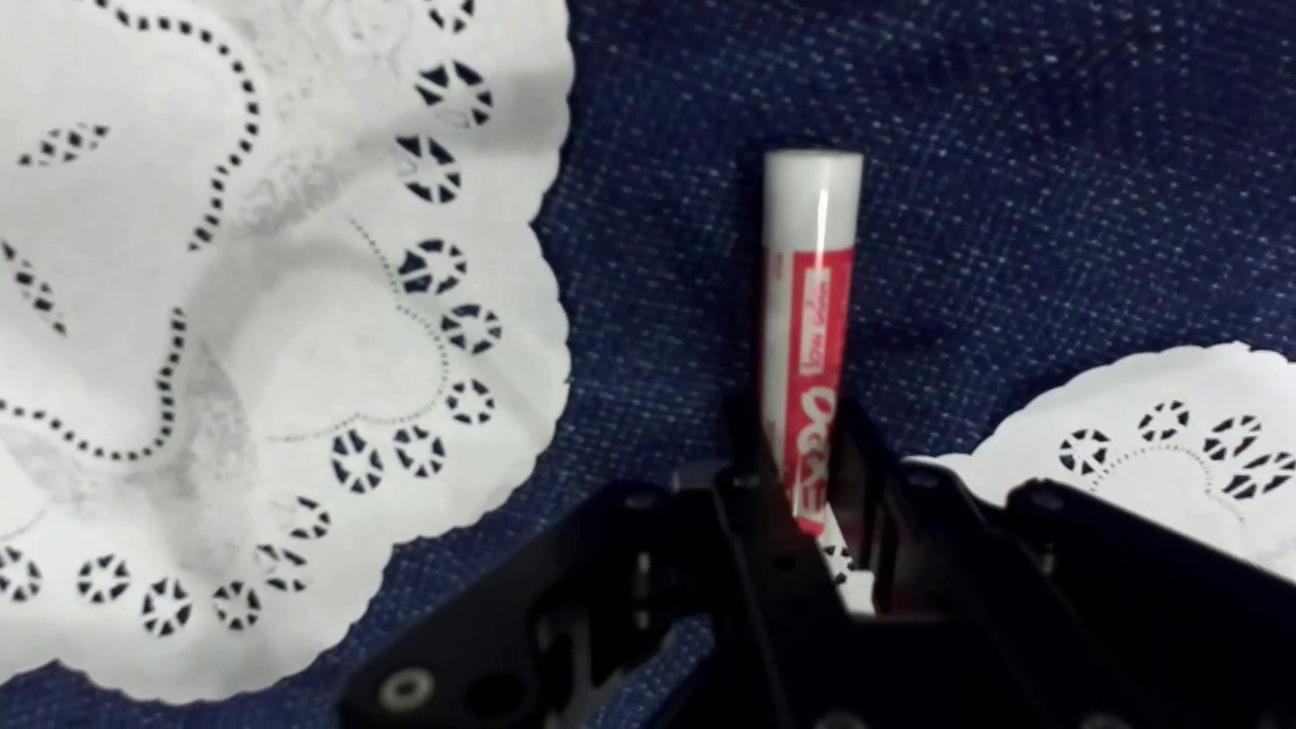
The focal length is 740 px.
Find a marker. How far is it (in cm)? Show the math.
Location: (812, 175)
Edges: (762, 337), (843, 344)
Apparent span = √((843 − 762)² + (344 − 337)²) = 81 px
True span ≈ 1.6 cm
Depth = focal length × true span / apparent span = 740 × 1.6 / 81 = 14.6 cm
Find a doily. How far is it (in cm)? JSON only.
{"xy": [286, 366], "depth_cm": 15.5}
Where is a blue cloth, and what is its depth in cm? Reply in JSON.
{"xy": [1068, 125], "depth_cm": 14.7}
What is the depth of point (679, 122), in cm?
14.2
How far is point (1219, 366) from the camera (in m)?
0.17
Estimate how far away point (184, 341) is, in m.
0.15
